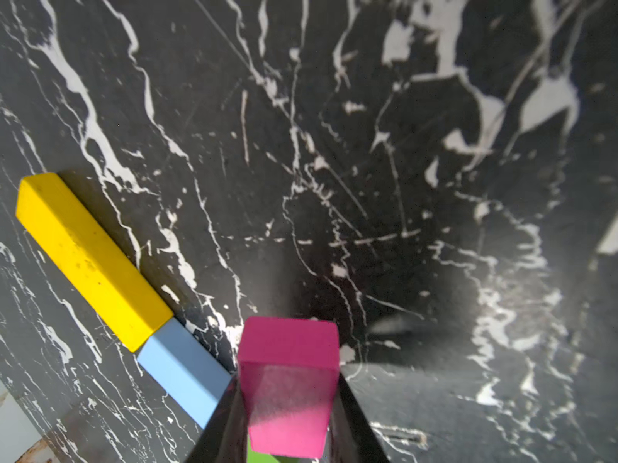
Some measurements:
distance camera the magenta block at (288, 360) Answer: roughly 70mm
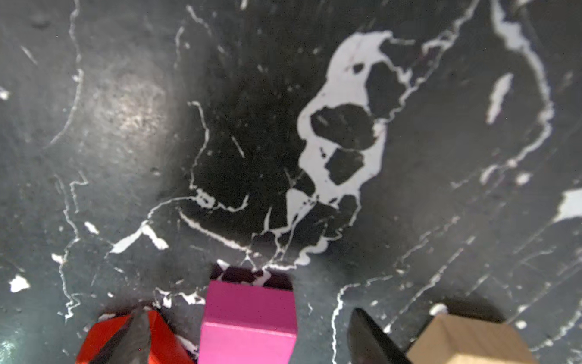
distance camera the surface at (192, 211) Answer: roughly 85mm
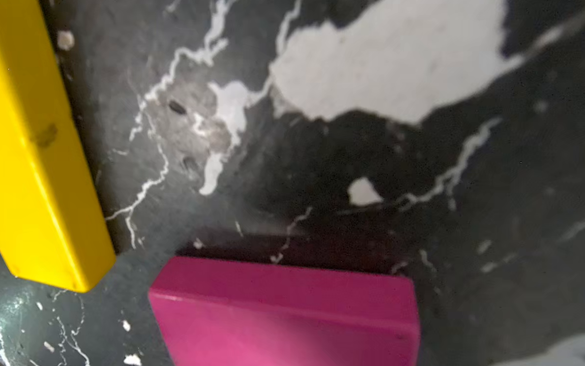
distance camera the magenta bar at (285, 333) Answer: roughly 72mm
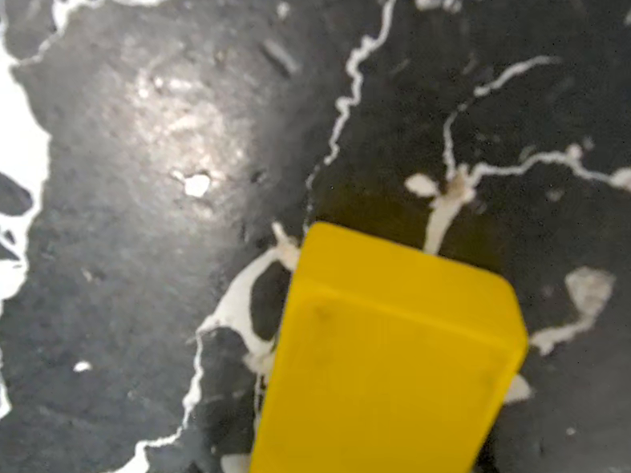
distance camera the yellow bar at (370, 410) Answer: roughly 71mm
